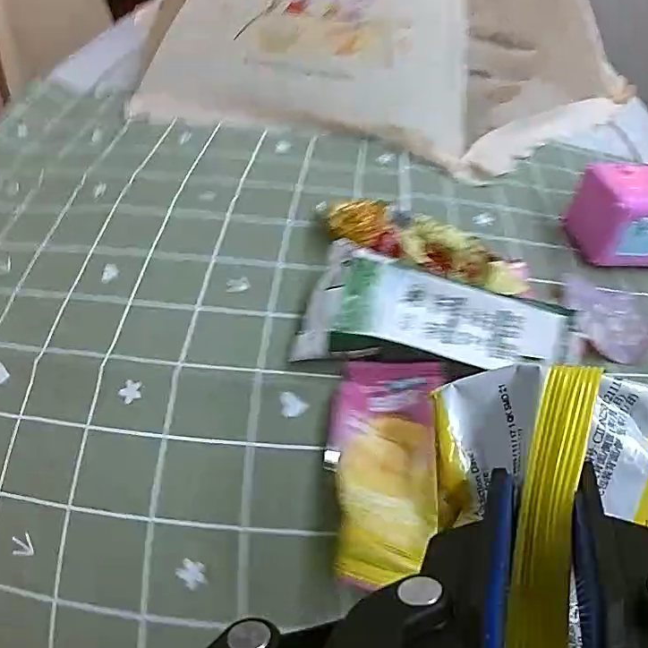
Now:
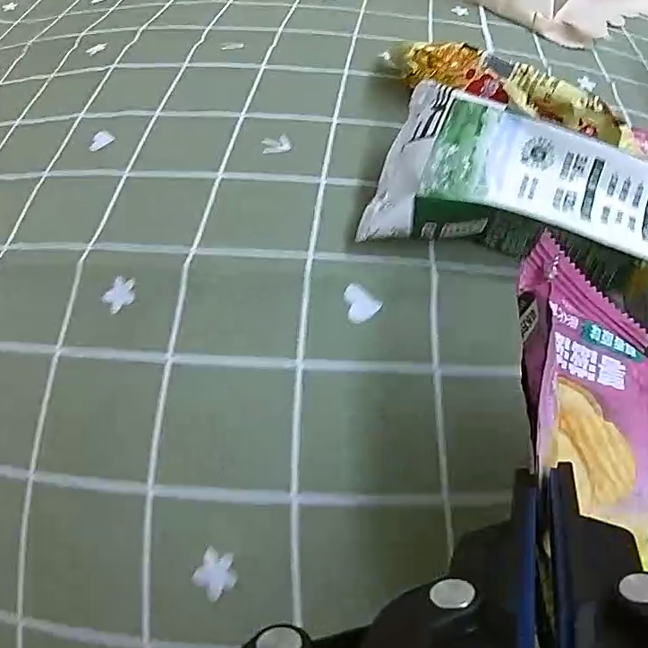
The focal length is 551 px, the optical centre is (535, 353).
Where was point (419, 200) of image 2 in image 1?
[331, 333]
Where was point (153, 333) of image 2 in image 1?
[153, 419]
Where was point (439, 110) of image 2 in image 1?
[347, 265]
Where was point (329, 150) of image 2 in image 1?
[275, 290]
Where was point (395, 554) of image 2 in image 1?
[306, 567]
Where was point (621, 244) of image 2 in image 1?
[471, 360]
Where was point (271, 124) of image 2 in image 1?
[234, 268]
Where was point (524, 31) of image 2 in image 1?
[438, 173]
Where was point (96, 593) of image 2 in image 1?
[111, 583]
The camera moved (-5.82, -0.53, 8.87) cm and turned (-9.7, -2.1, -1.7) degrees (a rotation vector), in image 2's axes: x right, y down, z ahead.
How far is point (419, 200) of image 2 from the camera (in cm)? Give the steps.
Match in image 1: (331, 333)
Lens distortion: too large to triangulate
Depth ≈ 19.9 cm
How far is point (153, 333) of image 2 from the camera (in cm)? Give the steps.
Match in image 1: (153, 419)
Lens distortion: too large to triangulate
Depth ≈ 16.4 cm
